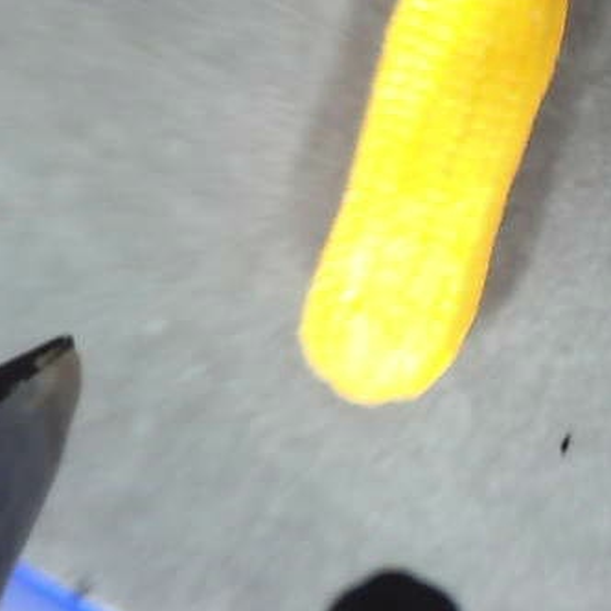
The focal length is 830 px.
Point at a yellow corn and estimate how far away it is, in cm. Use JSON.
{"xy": [475, 26], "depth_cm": 18.7}
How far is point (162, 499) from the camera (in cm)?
8.9
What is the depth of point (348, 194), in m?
0.205
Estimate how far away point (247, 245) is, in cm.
24.2
